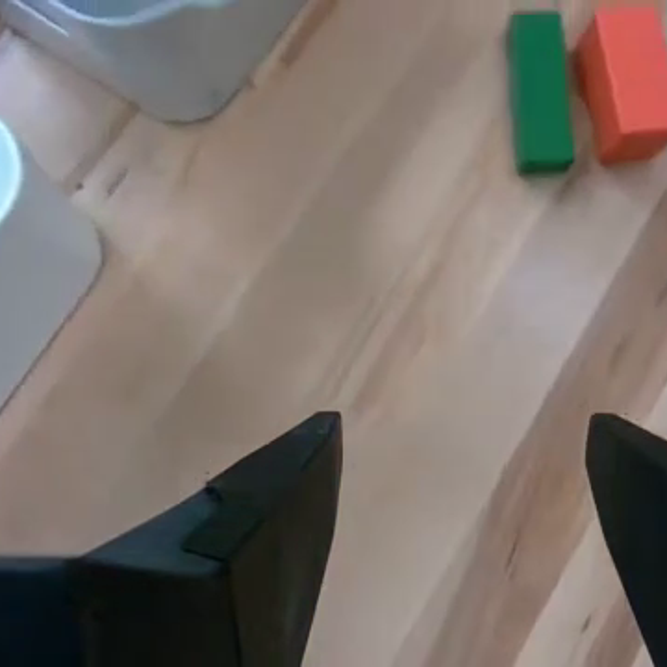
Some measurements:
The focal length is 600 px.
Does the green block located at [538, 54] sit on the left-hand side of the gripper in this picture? No.
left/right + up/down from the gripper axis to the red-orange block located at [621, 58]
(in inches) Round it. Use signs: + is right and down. [3, -3]
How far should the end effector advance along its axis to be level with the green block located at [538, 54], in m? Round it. 0.20
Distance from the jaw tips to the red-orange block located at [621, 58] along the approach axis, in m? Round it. 0.19
